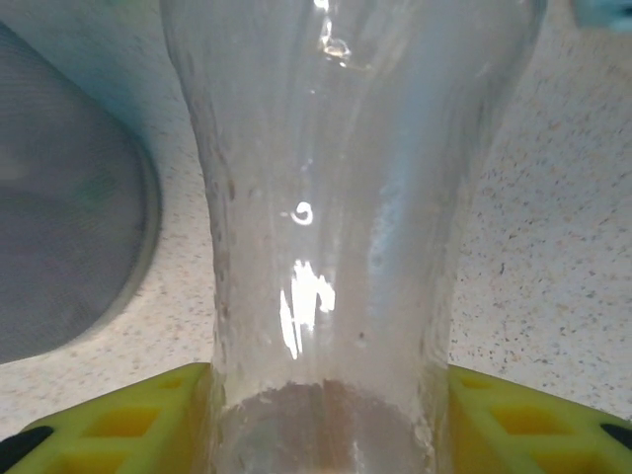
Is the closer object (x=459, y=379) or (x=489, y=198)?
(x=459, y=379)

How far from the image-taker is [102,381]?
291 mm

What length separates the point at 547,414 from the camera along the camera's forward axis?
68 millimetres

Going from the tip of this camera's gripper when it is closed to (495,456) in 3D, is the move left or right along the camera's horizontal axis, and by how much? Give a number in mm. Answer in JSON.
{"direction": "right", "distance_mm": 25}

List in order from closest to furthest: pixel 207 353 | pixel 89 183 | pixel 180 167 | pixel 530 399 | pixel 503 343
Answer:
pixel 530 399
pixel 89 183
pixel 503 343
pixel 207 353
pixel 180 167

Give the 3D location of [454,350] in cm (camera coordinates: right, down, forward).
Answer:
(9.4, 7.4, 26.2)

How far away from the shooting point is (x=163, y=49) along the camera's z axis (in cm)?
33.3

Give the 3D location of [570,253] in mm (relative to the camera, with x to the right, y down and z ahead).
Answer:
(174, 8, 263)

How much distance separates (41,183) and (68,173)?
1.9 cm

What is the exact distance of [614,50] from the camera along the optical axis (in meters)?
0.281

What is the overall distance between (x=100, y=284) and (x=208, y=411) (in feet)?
0.728

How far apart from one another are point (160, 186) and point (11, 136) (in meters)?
0.133

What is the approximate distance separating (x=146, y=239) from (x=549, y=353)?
298mm

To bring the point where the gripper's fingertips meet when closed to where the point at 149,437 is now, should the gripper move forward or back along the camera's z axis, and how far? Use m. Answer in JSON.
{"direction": "back", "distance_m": 0.033}

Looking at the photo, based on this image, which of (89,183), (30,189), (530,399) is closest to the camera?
(530,399)

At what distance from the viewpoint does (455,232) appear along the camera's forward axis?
276 millimetres

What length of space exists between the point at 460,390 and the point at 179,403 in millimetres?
53

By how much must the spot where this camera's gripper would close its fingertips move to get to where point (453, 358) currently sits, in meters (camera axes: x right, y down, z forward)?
(0.091, 0.046, 0.169)

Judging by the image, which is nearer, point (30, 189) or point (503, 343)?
point (30, 189)

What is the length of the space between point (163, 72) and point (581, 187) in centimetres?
34.1

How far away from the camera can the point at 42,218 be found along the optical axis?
8.03 inches

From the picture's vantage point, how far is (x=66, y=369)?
0.297m

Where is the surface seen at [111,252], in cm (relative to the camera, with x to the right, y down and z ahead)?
(-14.0, 0.8, 26.1)

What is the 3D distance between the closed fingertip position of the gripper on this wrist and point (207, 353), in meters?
0.214

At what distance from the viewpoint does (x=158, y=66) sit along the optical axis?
331 millimetres

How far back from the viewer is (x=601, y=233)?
26.2 cm
